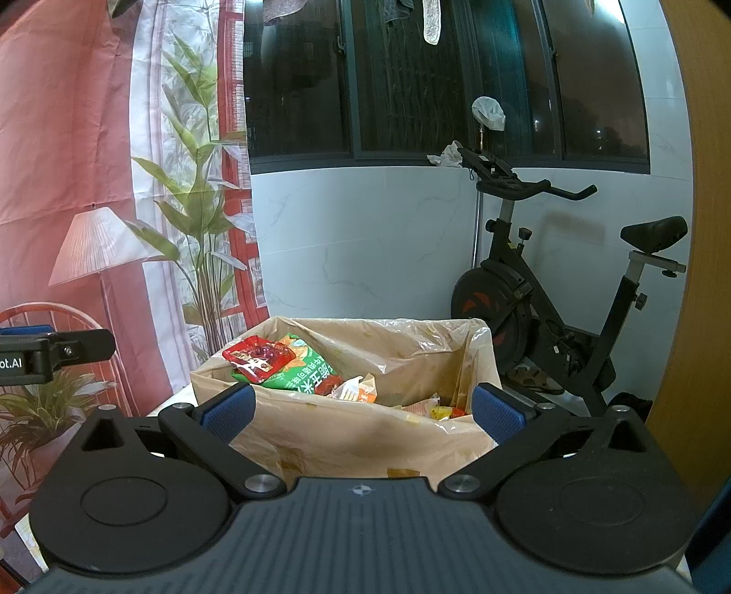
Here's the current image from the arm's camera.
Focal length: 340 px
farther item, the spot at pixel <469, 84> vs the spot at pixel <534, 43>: The spot at pixel <469, 84>
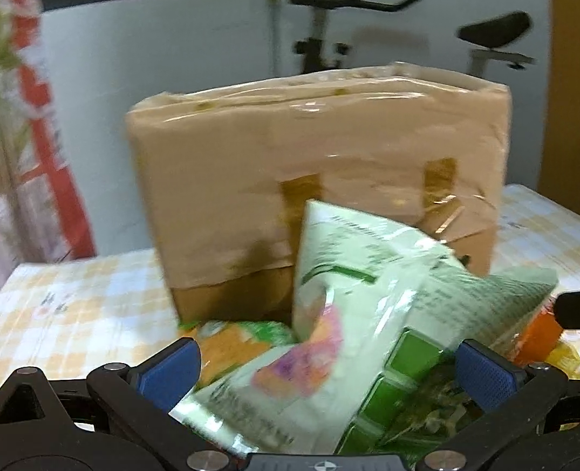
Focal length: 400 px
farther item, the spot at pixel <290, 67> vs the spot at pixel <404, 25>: The spot at pixel <290, 67>
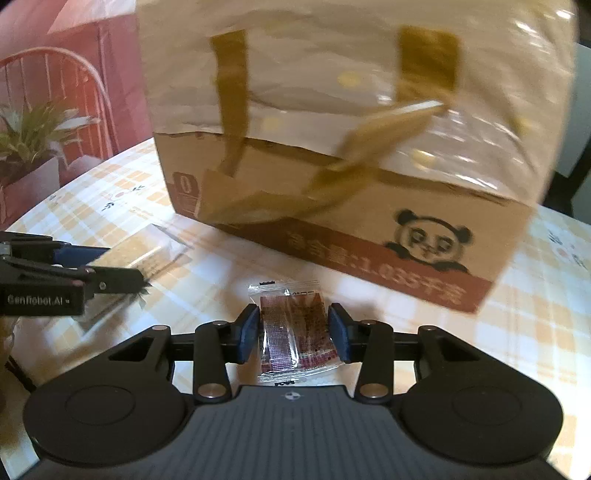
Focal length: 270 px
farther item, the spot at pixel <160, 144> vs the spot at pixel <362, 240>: The spot at pixel <160, 144>
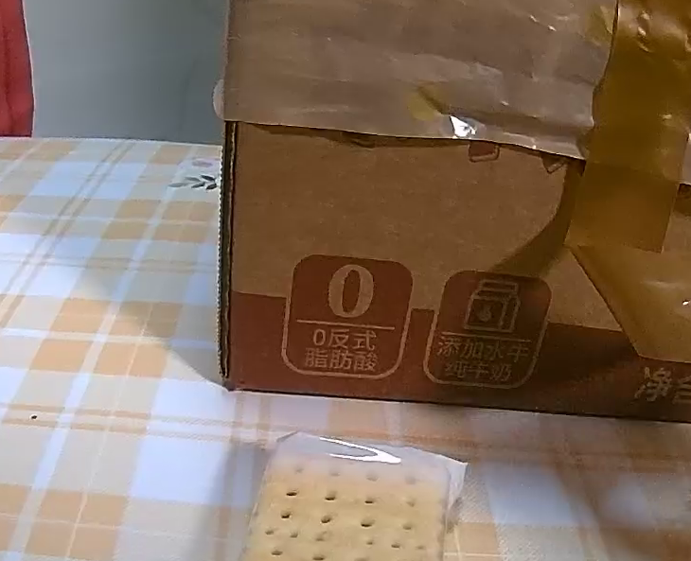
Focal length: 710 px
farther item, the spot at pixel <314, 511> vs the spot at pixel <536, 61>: The spot at pixel <536, 61>
